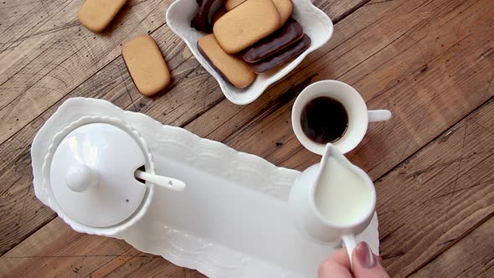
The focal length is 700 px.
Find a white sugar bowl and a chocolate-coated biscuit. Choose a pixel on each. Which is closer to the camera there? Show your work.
White sugar bowl: pixel (100, 176), depth ≈ 57.0 cm
Chocolate-coated biscuit: pixel (275, 42), depth ≈ 64.6 cm
Comparison: 57.0 < 64.6
Closer to the camera: white sugar bowl
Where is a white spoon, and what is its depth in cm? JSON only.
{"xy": [162, 181], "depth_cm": 57.2}
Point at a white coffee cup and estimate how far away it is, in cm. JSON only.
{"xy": [352, 110], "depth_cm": 65.2}
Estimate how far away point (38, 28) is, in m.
0.706
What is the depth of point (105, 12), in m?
0.693
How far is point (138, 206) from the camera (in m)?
0.593
